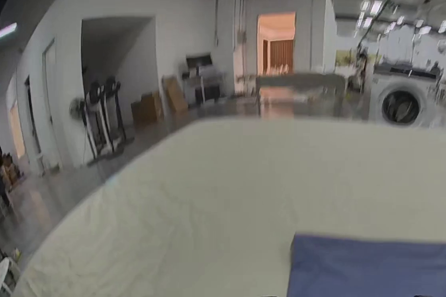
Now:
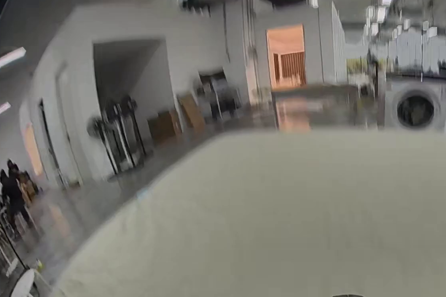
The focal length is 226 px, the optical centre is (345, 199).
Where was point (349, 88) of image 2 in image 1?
[335, 80]
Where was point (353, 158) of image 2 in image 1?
[327, 151]
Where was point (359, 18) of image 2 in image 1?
[353, 11]
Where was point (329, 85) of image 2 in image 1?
[315, 74]
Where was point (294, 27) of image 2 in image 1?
[286, 14]
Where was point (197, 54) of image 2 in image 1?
[186, 36]
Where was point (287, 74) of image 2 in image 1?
[275, 62]
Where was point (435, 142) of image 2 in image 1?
[418, 135]
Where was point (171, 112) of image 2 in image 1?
[155, 96]
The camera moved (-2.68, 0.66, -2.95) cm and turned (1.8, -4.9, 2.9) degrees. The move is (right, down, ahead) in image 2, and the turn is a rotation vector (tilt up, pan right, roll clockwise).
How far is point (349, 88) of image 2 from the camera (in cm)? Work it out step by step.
Same point in image 1: (335, 80)
Lens distortion: too large to triangulate
Depth: about 166.1 cm
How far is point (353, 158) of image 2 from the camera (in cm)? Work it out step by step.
Same point in image 1: (327, 151)
Lens distortion: small
Without the rotation = (327, 151) rotated by (-1.8, 4.9, -2.9) degrees = (344, 159)
Parallax in x = 344 - 353 = -9 px, too small to triangulate
Depth: about 63.0 cm
